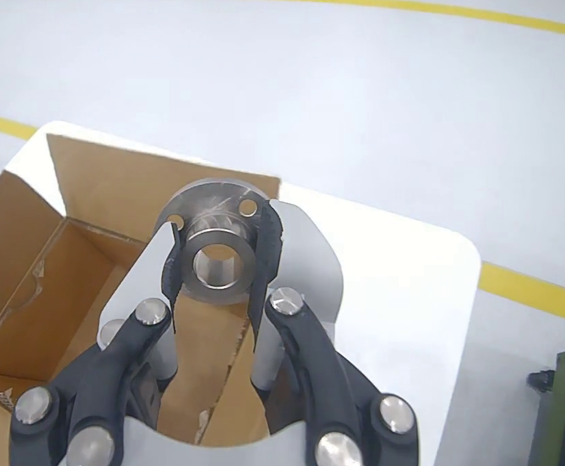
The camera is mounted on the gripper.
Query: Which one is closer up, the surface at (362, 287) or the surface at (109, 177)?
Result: the surface at (109, 177)
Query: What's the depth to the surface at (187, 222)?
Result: 13 cm
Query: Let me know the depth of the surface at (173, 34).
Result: 192 cm
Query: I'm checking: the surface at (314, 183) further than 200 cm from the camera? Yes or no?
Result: no
